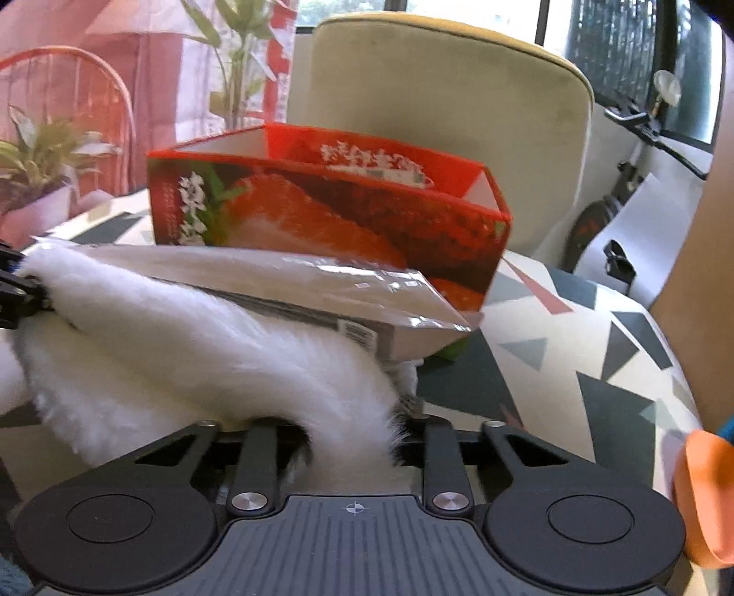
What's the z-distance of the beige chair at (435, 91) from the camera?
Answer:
Approximately 14.2 inches.
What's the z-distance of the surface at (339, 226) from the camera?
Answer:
Approximately 9.1 inches.
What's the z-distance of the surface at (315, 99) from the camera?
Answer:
Approximately 17.8 inches.
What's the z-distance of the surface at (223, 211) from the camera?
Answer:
Approximately 9.9 inches.
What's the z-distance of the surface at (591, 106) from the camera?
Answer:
Approximately 11.9 inches.
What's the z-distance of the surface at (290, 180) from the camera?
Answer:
Approximately 8.7 inches.
